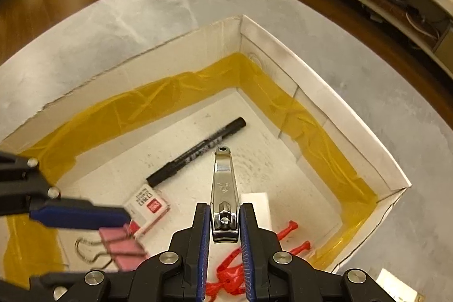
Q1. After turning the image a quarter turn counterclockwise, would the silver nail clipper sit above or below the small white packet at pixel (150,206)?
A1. Above.

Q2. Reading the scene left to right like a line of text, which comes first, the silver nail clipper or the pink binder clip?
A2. The pink binder clip.

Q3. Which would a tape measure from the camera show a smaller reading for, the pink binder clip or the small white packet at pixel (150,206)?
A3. The pink binder clip.

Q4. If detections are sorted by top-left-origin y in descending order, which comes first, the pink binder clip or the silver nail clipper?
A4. The pink binder clip.

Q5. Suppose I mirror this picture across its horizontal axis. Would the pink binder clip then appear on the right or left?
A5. Left.

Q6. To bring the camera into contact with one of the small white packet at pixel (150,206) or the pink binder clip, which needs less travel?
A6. The pink binder clip.

